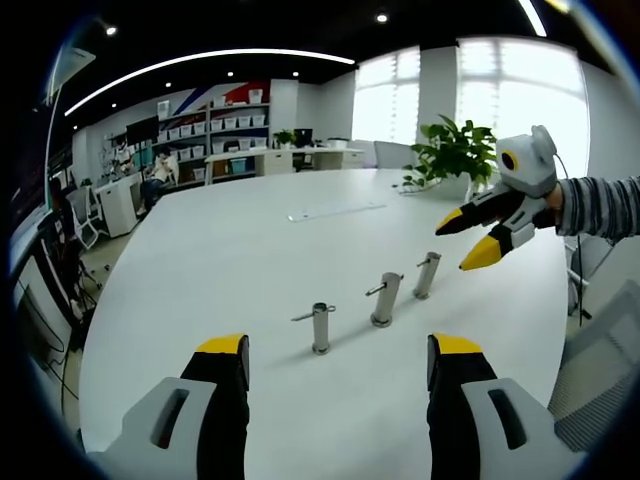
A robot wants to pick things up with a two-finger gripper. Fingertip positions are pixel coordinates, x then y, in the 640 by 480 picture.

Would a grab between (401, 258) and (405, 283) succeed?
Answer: No

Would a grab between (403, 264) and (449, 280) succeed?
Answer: Yes

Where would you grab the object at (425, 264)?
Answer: [[407, 267], [443, 280]]

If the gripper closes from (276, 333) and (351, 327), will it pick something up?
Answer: Yes

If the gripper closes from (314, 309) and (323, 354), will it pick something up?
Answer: Yes

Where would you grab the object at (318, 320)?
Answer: [[303, 311], [335, 351]]

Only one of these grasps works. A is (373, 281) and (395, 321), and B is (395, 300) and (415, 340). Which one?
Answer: A

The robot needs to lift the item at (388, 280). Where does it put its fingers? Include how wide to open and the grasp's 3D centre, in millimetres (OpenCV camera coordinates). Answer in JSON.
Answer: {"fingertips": [[374, 284], [395, 317]], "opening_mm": 53, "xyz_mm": [55, 59, 219]}

